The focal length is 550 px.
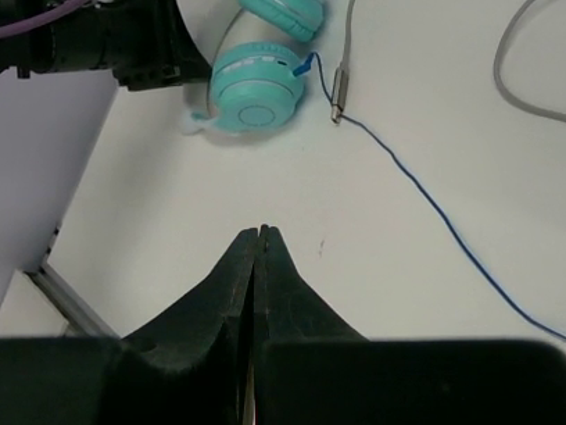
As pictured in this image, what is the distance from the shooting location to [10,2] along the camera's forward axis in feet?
1.313

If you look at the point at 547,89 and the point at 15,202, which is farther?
the point at 15,202

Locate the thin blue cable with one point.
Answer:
(448, 224)

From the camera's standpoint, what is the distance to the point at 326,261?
451mm

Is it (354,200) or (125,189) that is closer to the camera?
(354,200)

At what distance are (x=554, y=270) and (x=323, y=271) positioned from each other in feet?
0.572

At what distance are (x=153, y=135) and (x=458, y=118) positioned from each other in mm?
387

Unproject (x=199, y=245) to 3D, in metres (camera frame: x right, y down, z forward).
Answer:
(-0.085, 0.032, 0.559)

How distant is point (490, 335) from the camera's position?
1.161 ft

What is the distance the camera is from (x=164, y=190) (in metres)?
0.617

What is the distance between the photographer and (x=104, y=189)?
0.702 metres

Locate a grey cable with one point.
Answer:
(344, 39)

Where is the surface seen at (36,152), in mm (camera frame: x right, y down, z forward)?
(-352, -86, 773)

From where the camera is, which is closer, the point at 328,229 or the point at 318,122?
the point at 328,229

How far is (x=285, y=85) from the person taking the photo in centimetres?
47.9

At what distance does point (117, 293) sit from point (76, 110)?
0.310 meters

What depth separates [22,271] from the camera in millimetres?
792

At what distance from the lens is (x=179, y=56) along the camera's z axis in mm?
526

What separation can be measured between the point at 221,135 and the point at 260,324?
1.656 ft
